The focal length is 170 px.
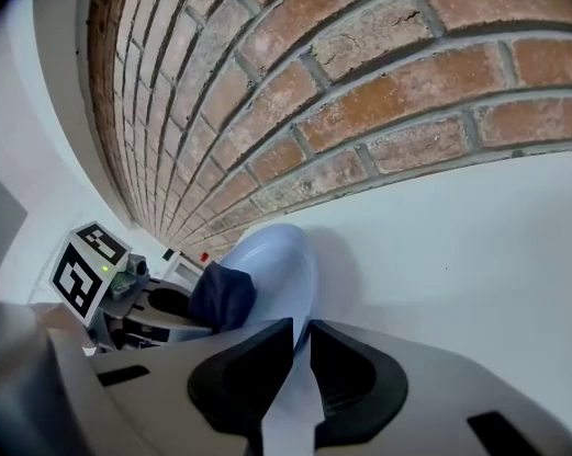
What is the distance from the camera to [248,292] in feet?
0.627

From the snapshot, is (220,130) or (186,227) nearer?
(220,130)

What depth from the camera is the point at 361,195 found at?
0.213 m

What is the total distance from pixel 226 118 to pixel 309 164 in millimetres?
145

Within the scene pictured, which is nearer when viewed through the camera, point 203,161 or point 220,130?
point 220,130

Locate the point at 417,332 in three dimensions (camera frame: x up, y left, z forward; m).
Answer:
(-0.069, -0.087, 0.078)

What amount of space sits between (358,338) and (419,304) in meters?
0.060

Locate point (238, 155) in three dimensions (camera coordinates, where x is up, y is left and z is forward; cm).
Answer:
(12.5, 8.2, 27.1)

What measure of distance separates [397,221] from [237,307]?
0.202m

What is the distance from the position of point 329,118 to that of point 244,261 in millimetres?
227

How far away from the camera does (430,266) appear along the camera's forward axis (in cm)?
10.0

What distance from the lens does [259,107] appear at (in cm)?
19.2

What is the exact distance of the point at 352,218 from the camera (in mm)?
199

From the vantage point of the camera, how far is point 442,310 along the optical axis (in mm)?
74

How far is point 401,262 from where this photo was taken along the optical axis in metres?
0.122

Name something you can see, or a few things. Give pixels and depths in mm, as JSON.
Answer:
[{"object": "plate", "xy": [272, 270], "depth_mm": 203}]

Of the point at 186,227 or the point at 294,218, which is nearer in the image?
the point at 294,218

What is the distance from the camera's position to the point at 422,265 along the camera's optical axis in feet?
0.348
